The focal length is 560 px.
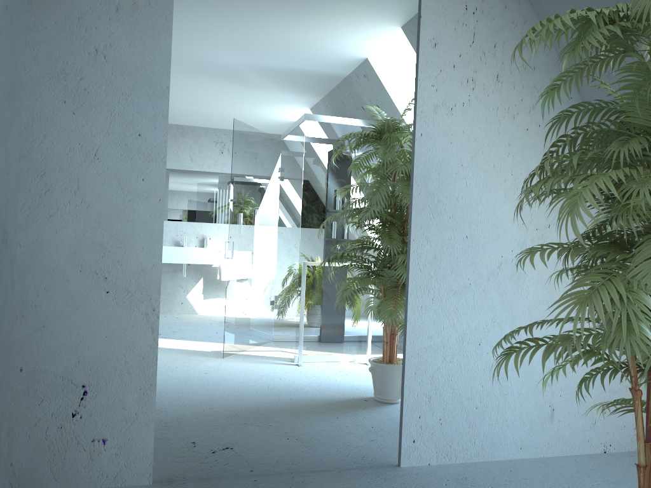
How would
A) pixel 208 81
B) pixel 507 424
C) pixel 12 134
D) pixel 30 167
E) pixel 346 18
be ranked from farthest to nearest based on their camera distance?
1. pixel 507 424
2. pixel 346 18
3. pixel 208 81
4. pixel 30 167
5. pixel 12 134

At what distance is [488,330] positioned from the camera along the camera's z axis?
8.92 feet

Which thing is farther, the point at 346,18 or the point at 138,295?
the point at 346,18

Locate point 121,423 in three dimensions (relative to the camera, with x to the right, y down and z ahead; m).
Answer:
(-0.82, 0.72, 2.27)

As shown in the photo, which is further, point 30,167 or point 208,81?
point 208,81

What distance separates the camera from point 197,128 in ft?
7.72

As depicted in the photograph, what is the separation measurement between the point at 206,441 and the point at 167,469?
0.19 metres

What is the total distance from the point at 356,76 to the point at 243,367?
4.53 feet

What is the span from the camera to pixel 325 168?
2.50 meters

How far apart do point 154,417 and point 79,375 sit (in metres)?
0.34

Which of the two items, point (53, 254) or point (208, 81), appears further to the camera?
point (208, 81)

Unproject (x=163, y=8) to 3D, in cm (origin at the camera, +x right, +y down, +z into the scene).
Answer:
(-66, -96, 230)

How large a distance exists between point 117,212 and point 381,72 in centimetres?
131

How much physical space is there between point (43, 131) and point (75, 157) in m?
0.15

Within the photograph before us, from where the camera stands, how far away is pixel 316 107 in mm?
2492

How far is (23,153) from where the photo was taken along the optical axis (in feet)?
7.10

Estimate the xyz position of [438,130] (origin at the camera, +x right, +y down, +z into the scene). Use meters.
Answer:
(0.53, -0.53, 2.64)

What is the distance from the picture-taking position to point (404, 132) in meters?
2.61

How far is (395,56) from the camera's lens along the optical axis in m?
2.59

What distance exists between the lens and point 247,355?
2.42 metres

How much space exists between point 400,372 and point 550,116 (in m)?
1.46

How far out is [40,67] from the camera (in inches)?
85.6

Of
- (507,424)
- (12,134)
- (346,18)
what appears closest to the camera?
(12,134)
